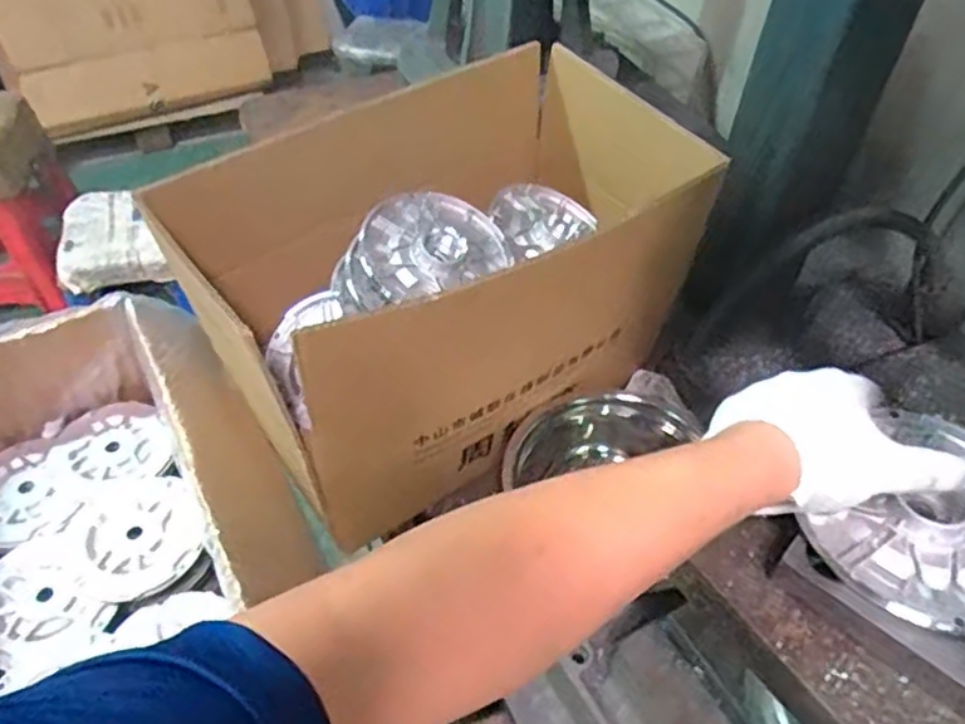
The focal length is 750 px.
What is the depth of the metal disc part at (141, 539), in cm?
78.2
